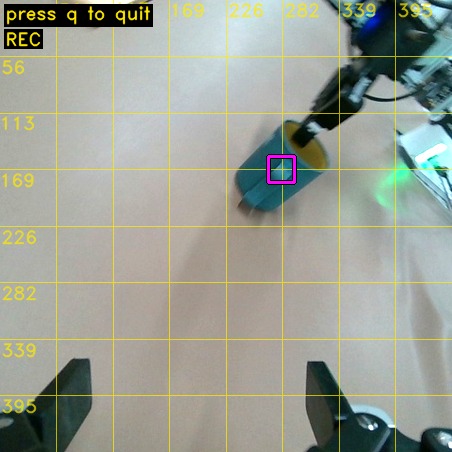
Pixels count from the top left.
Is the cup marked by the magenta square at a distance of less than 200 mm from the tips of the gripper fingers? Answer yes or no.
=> No
